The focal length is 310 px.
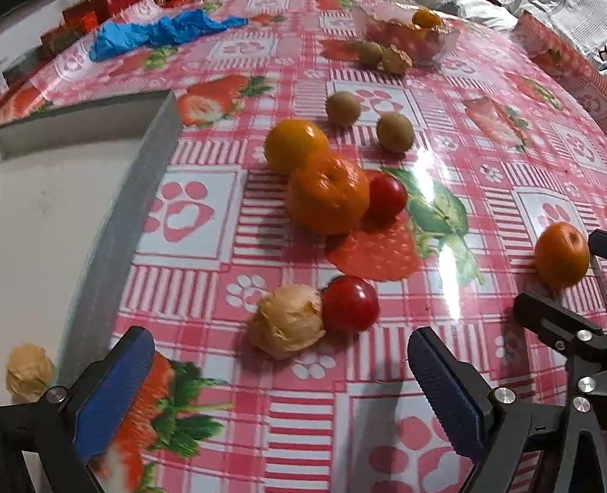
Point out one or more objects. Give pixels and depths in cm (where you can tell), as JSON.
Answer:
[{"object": "cherry tomato", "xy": [350, 302], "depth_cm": 11.8}, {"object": "tablecloth", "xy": [430, 147], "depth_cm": 20.2}, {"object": "lone mandarin", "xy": [561, 254]}, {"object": "papery husked fruit", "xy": [287, 321], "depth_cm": 11.1}]

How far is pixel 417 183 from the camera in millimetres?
180

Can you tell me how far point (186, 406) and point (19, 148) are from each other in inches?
10.98

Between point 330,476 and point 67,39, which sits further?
point 67,39

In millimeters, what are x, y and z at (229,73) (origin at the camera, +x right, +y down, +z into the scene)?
(-69, -165, 259)

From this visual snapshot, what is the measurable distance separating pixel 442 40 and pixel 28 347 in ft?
1.341

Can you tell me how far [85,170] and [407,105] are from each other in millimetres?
257

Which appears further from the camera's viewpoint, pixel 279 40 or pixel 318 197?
pixel 279 40

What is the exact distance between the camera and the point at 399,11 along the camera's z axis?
30.3cm

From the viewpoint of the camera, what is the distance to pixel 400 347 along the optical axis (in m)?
0.126

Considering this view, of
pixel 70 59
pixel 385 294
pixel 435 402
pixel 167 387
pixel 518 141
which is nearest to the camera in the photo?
pixel 435 402

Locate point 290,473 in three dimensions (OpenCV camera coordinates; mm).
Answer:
(-3, 87, 96)

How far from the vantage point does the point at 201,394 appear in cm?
11.2

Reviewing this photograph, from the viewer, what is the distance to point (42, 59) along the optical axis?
3.587 ft

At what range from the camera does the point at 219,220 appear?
16.1 cm

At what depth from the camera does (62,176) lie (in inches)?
6.88

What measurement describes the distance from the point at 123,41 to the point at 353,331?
466 millimetres

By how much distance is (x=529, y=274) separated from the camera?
0.480ft
